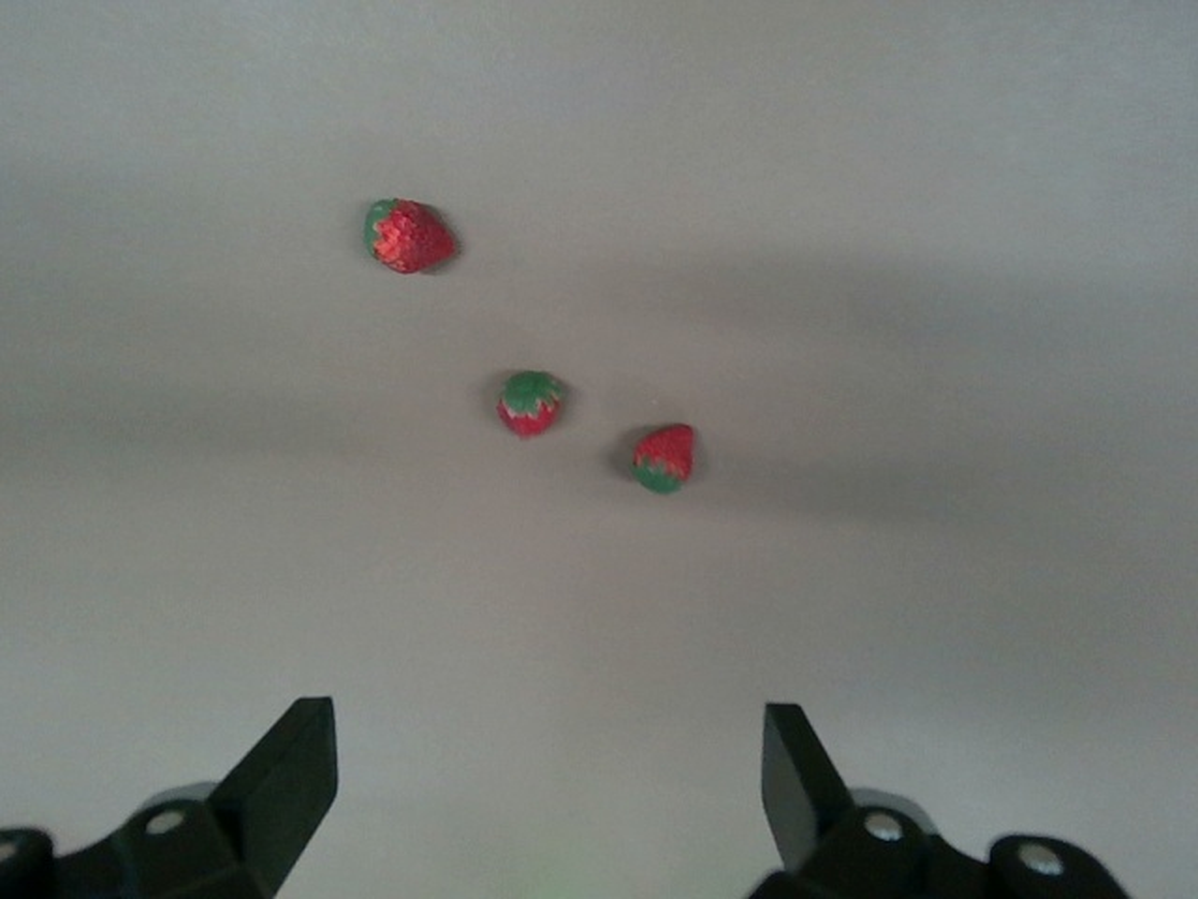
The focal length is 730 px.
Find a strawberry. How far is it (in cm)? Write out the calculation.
Position in the image: (409, 238)
Endpoints: (375, 202), (430, 264)
Size in the image = sqrt((430 - 375)^2 + (264 - 202)^2) = 83 px
Actual size ≈ 3.5 cm
Depth = focal length * actual size / size in the image = 730 * 3.5 / 83 = 30.8 cm
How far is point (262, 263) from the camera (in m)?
0.347
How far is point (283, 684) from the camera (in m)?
0.456
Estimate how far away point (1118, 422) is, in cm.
38.7
